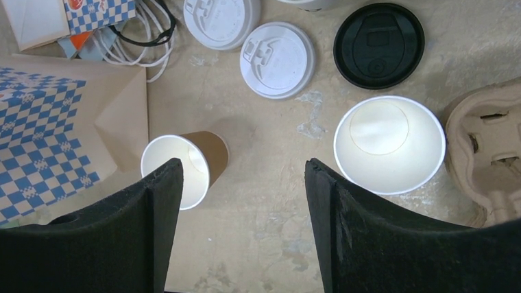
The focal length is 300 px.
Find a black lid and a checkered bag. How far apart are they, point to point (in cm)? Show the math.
Black lid: pixel (379, 42), depth: about 30.1 cm
Checkered bag: pixel (34, 127), depth: about 31.4 cm
Gap in the image plane: about 37.1 cm
Depth gap = 31.4 - 30.1 = 1.3 cm
Distance = sqrt(gap in the image plane^2 + depth gap^2) = sqrt(37.1^2 + 1.3^2) = 37.1 cm
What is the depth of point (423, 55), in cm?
31.1
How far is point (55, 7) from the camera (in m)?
0.430
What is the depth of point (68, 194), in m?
0.329
